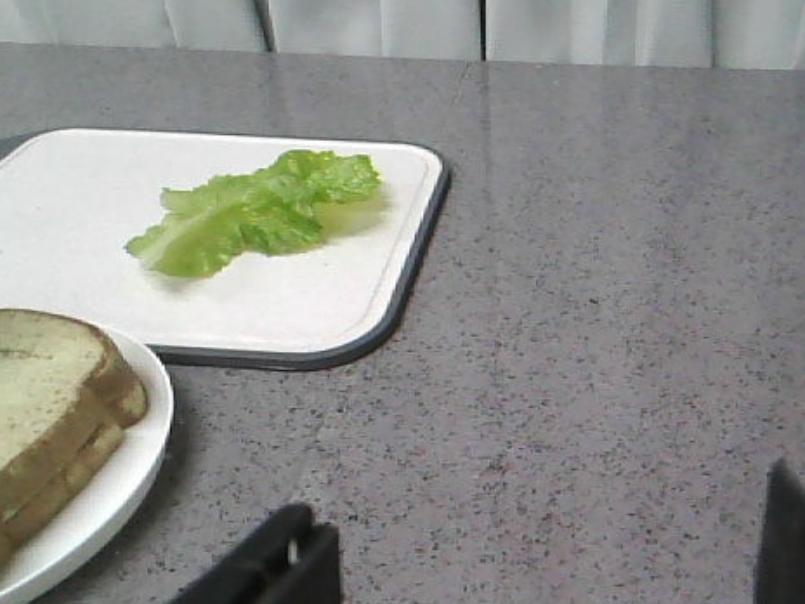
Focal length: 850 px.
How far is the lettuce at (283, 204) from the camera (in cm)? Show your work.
Actual size ≈ 15.0 cm
Endpoints: (128, 252), (377, 176)
Apparent size = √((377 - 128)² + (252 - 176)²) = 260 px
Distance = focal length · actual size / apparent size = 850 · 15.0 / 260 = 49.0 cm
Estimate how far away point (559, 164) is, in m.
0.61
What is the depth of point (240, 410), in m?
0.41
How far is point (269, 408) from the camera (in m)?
0.41
